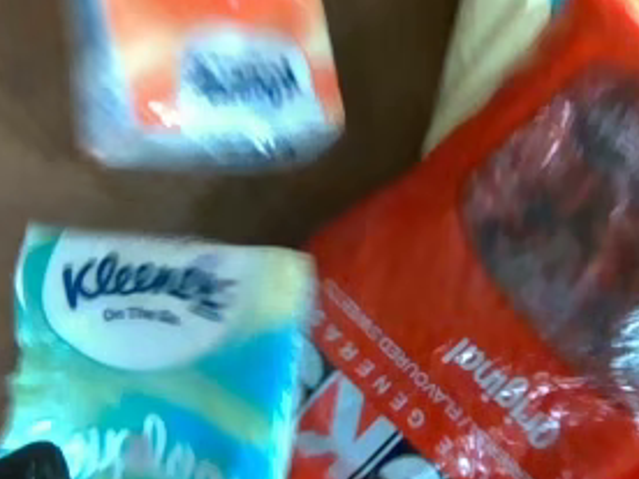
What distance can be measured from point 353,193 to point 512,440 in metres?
0.08

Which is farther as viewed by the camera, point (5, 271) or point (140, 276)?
point (5, 271)

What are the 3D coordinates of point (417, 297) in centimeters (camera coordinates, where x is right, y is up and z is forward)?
(2.2, -1.2, 16.1)

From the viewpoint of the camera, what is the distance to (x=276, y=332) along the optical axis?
142 mm

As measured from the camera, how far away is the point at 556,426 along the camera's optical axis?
15.6 cm

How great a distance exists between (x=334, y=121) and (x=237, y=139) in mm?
23

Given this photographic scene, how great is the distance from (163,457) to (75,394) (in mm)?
20

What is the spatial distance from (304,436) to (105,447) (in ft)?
0.13

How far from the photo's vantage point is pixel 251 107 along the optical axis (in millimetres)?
169

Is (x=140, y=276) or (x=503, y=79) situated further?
(x=503, y=79)

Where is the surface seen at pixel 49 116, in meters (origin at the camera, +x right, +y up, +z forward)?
(-0.060, 0.028, 0.181)

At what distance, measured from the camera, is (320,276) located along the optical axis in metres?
0.17

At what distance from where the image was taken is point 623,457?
0.509ft

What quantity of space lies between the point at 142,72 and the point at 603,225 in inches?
4.21

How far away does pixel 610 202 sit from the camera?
168 millimetres

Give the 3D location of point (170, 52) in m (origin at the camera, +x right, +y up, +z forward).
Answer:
(-0.031, 0.040, 0.166)

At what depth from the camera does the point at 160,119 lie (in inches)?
6.39

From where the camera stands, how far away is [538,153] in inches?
6.76

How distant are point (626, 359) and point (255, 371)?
0.08 metres

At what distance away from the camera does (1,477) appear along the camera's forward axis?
0.288 feet
